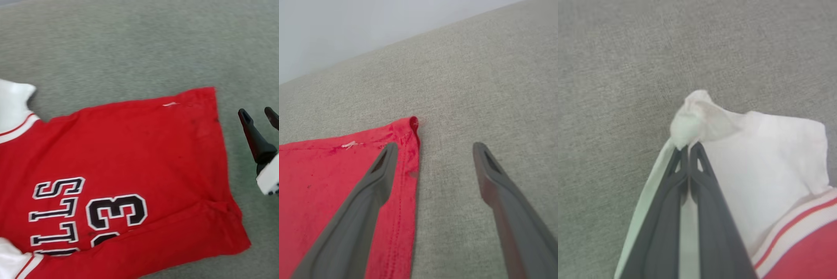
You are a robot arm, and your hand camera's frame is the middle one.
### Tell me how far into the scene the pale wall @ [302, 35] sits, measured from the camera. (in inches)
About 19.8 in.

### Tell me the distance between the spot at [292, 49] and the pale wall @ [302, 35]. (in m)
About 0.063 m.

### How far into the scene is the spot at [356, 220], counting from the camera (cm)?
About 6.6 cm.

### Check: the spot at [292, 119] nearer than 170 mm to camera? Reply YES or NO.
NO.

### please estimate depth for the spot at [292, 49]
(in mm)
About 537 mm.

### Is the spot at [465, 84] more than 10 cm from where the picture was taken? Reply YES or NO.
YES.

